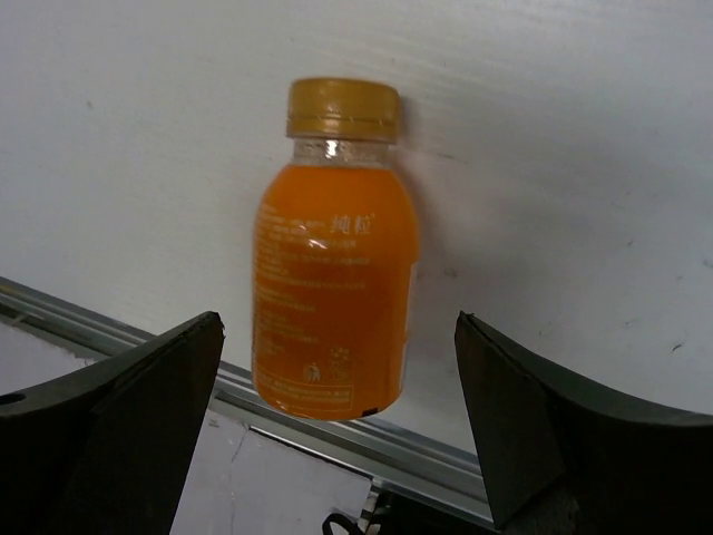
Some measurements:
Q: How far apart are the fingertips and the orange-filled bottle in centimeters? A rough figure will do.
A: about 3cm
